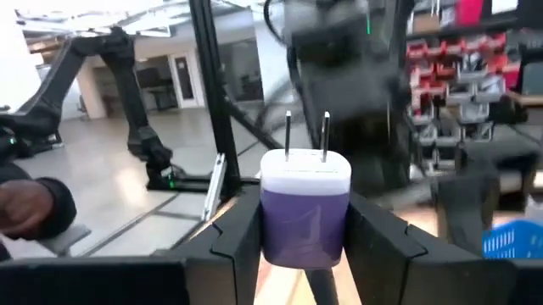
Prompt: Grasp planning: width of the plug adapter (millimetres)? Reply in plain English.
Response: 28 millimeters or so.

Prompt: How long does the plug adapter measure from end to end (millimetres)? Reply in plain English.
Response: It's about 41 millimeters long.

